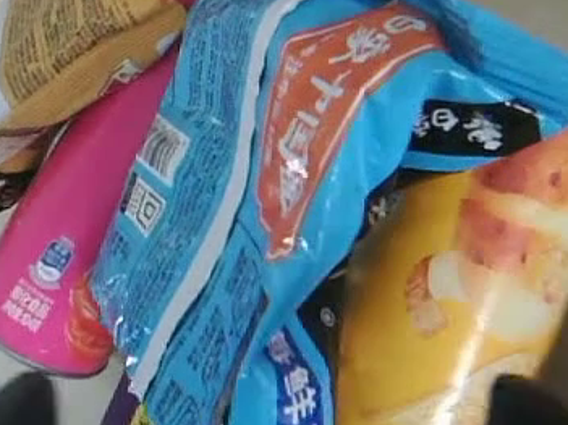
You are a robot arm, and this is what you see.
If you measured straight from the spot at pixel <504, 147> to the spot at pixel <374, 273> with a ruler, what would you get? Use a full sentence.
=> The distance separating the spot at pixel <504, 147> and the spot at pixel <374, 273> is roughly 6.6 cm.
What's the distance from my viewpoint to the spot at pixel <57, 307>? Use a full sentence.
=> The distance between the lens and the spot at pixel <57, 307> is 29.9 cm.
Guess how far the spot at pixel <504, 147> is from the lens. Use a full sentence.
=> The estimated depth of the spot at pixel <504, 147> from the camera is 17.1 cm.
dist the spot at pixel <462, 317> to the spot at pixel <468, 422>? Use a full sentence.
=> distance from the spot at pixel <462, 317> to the spot at pixel <468, 422> is roughly 2.7 cm
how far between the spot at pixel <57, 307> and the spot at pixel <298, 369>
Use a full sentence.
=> The spot at pixel <298, 369> lies at a distance from the spot at pixel <57, 307> of about 14.3 cm.
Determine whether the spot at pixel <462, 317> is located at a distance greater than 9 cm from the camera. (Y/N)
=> Y
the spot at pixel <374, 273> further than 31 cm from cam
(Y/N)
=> N
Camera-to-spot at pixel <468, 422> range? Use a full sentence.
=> The spot at pixel <468, 422> lies at roughly 20.6 cm from the camera.
